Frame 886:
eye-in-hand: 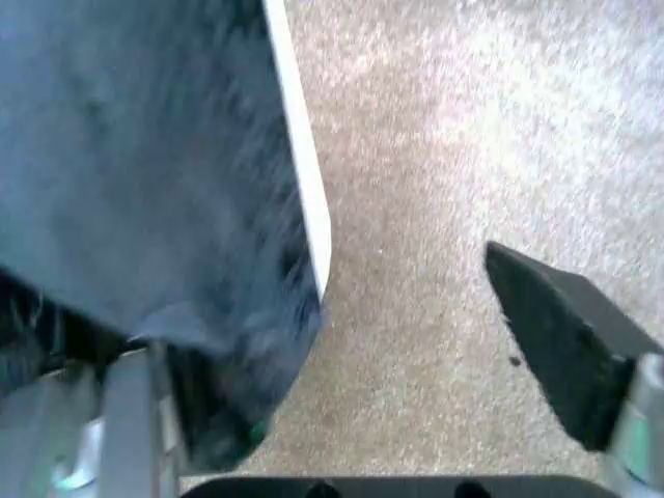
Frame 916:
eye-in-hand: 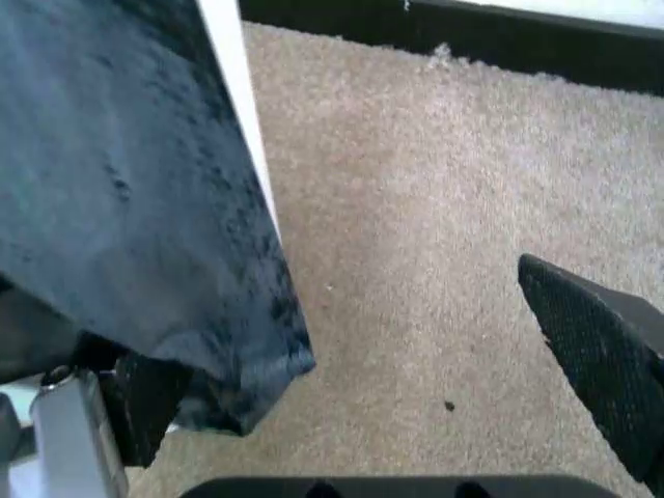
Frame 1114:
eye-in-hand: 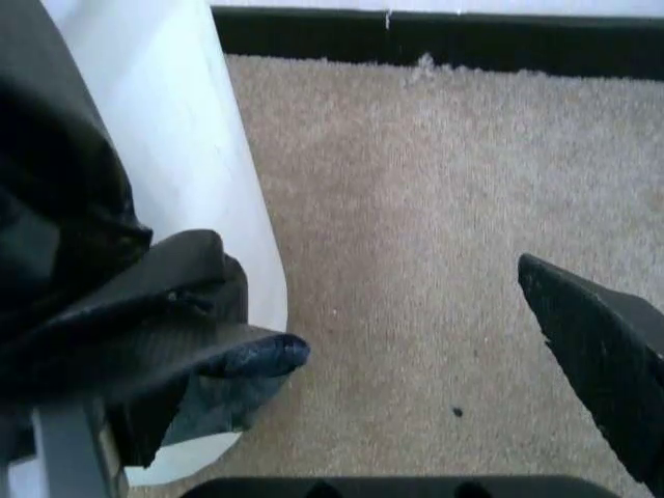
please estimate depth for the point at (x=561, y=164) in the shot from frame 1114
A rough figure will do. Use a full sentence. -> The point at (x=561, y=164) in the shot from frame 1114 sits 341 mm from the camera.
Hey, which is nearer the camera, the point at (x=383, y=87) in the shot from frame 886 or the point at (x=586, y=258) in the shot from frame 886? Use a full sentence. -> Between the point at (x=383, y=87) in the shot from frame 886 and the point at (x=586, y=258) in the shot from frame 886, the one that comes first in depth is the point at (x=586, y=258) in the shot from frame 886.
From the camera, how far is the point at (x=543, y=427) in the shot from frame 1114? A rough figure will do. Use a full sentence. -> Measured from the camera, the point at (x=543, y=427) in the shot from frame 1114 is 258 mm away.
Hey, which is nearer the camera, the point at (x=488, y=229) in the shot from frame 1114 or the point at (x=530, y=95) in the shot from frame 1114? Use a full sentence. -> The point at (x=488, y=229) in the shot from frame 1114 and the point at (x=530, y=95) in the shot from frame 1114 differ in depth, and the closer of them is the point at (x=488, y=229) in the shot from frame 1114.
